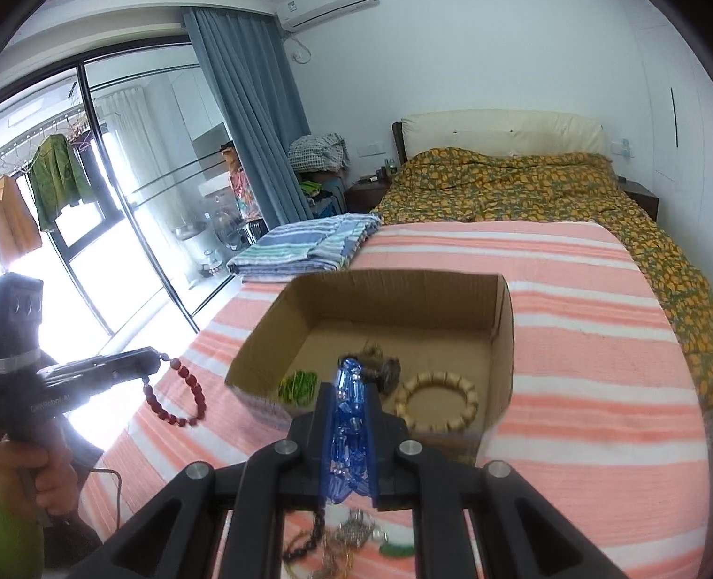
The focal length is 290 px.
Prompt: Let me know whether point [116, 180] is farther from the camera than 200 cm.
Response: nope

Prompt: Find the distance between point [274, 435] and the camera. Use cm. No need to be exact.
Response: 31 cm

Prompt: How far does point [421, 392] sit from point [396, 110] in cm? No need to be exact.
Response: 241 cm

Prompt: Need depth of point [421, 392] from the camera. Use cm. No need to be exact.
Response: 31 cm

